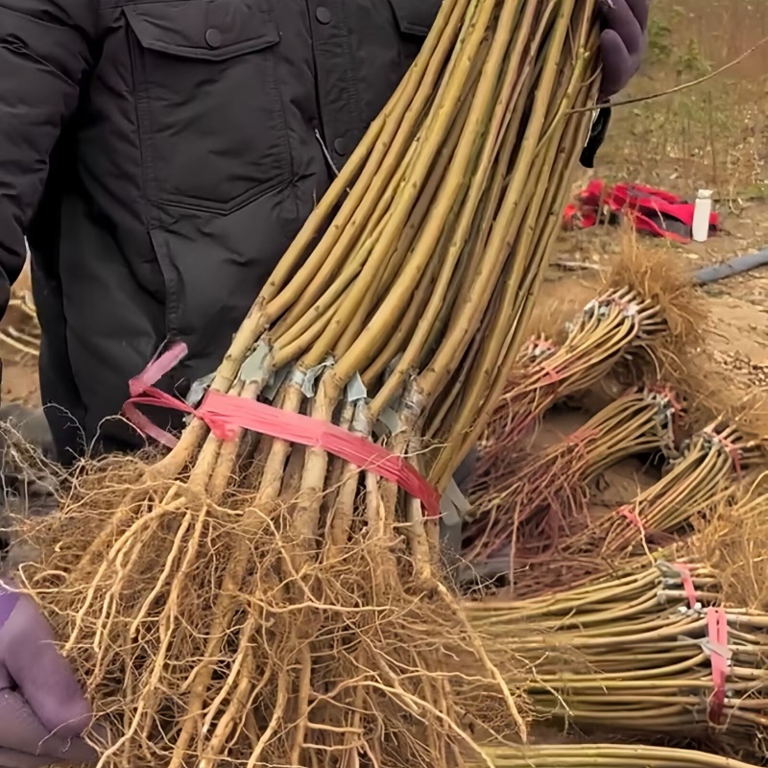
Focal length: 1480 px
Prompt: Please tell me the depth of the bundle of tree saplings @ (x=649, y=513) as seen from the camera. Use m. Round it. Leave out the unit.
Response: 3.5

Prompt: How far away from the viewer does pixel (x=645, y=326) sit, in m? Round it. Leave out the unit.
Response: 3.9

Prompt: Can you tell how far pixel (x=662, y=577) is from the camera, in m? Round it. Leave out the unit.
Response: 2.9

